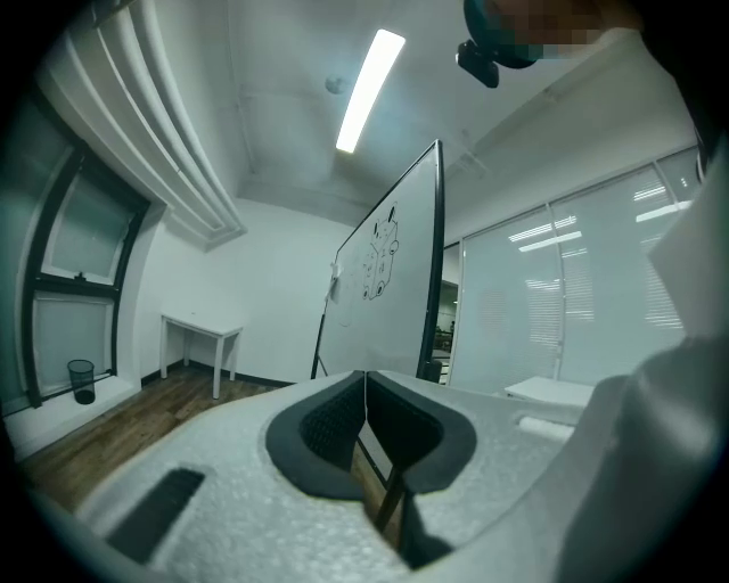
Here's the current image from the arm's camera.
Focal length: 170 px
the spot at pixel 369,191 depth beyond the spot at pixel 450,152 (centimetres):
99
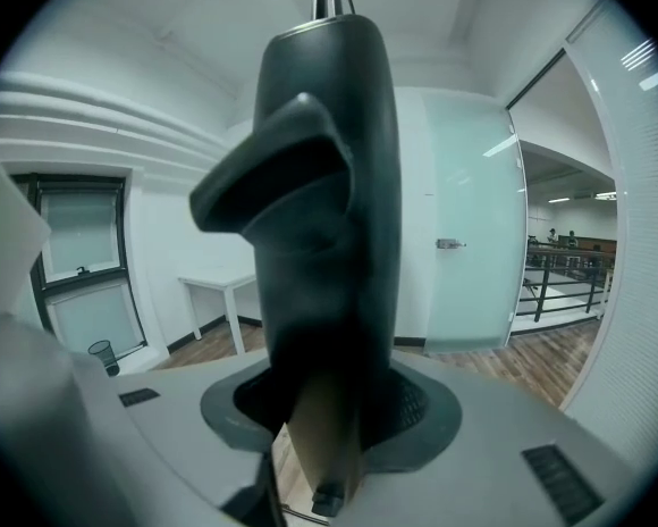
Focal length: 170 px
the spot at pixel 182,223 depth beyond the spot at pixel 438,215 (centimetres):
23
